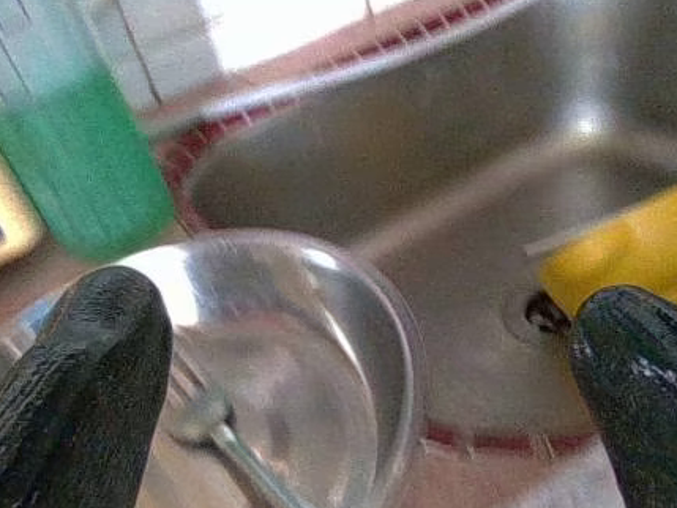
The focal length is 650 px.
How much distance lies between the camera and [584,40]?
52.1cm

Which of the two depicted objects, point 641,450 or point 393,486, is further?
point 393,486

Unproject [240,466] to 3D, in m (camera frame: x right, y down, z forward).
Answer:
(-0.027, 0.059, 0.175)

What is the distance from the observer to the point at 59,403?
6.7 cm

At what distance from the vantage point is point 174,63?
46.8cm

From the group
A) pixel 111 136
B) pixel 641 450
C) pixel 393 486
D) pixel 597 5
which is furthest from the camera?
pixel 597 5

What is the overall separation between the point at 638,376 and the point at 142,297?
0.07 m

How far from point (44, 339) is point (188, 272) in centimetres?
15.4

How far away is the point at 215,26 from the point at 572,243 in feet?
0.97

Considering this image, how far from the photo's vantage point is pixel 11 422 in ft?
0.21

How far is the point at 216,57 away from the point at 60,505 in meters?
0.46

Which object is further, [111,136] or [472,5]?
[472,5]

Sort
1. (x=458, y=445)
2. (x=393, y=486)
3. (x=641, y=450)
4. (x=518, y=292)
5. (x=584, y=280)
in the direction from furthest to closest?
(x=518, y=292)
(x=584, y=280)
(x=458, y=445)
(x=393, y=486)
(x=641, y=450)

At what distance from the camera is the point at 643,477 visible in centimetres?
8.1

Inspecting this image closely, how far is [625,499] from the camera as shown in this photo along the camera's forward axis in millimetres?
85

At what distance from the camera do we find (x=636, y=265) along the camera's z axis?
0.36 meters

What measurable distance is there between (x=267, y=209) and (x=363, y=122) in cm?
9.6

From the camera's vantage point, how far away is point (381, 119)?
18.45 inches

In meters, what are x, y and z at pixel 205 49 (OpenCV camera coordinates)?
(-0.099, -0.152, 0.477)

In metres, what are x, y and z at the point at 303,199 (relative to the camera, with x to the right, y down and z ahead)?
(-0.025, -0.039, 0.459)

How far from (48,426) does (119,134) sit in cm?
24.7

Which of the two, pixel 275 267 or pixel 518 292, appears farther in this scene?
pixel 518 292

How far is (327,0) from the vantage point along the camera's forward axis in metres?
0.51
